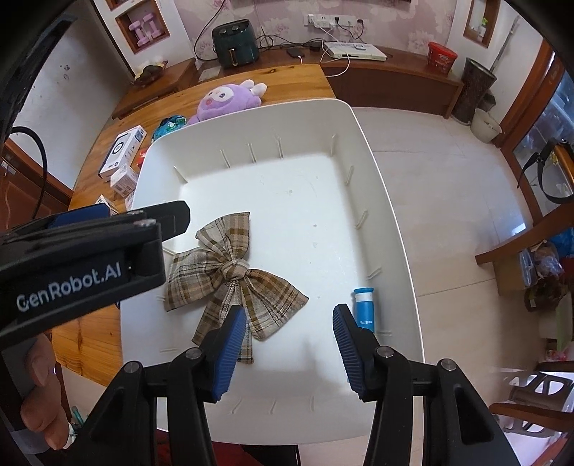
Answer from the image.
distance camera the spot at (127, 375)
(Unit: centimeters) Leave out the unit.

4.7

Could you estimate how much farther the spot at (251, 204) is from the camera than the spot at (317, 294)? (Unit: centimeters) Leave out the unit.

4.0

The spot at (316, 328) is how far from the camera? (Unit: centimeters) Leave out the unit.

20.9

Please tell me the depth of the spot at (133, 330) as seen from the camera. (Unit: centimeters) Leave out the unit.

15.7

Which is further into the scene, the spot at (210, 193) or the spot at (189, 112)?

spot at (189, 112)

